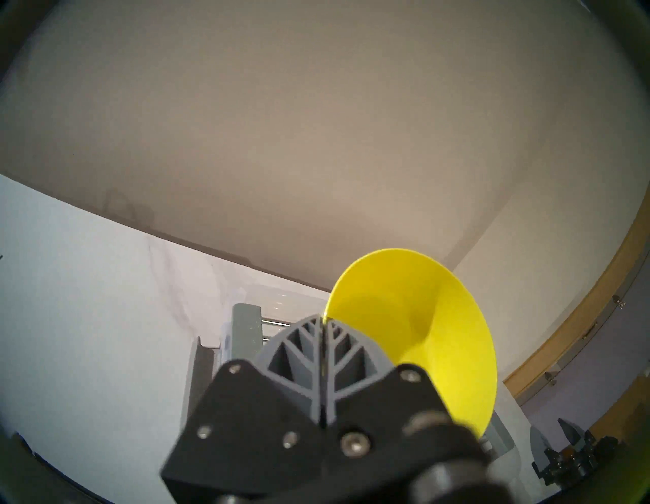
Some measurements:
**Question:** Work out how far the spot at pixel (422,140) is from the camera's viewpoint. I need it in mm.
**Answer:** 900mm.

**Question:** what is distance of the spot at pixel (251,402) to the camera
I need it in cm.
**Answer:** 6.4cm.

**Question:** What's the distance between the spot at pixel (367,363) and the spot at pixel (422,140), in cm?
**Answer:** 99.9cm.

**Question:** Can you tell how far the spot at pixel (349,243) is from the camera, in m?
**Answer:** 1.085m.

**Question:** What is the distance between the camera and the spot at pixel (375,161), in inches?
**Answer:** 36.0in.

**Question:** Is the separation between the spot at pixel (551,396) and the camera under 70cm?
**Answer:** No.

